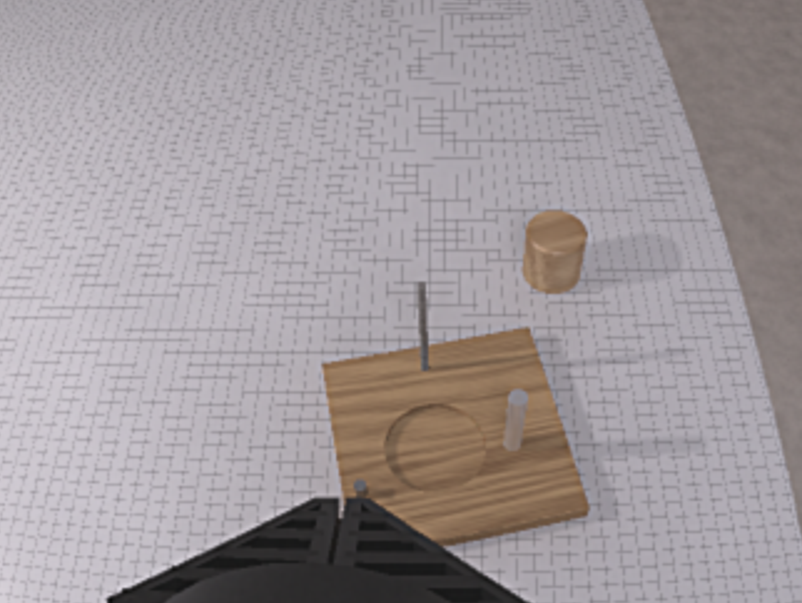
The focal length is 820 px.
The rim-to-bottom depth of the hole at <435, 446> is 0.4 cm.
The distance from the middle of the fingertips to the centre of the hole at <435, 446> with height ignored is 12.9 cm.
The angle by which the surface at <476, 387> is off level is 0 deg.
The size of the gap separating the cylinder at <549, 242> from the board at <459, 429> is 3.2 cm.
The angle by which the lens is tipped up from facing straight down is 39 deg.
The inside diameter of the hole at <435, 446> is 5.0 cm.
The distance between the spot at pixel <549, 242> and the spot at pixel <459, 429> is 11.5 cm.
